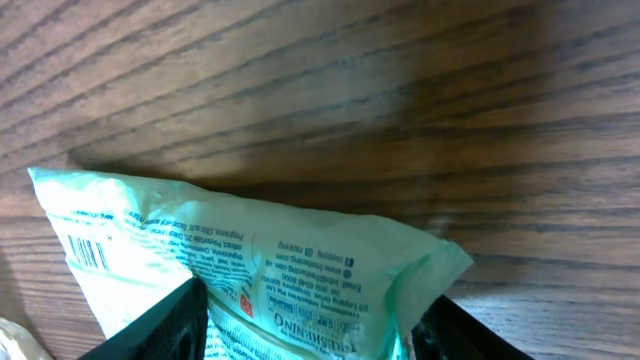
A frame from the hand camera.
the green packet near column 250, row 250 gripper-relative location - left by 1.7 centimeters, up by 2.0 centimeters and back by 0.4 centimeters
the barcode near column 88, row 252 forward offset from the fingertips along the tool axis - 2.2 centimeters
the barcode near column 88, row 252 L/R of the jaws - left
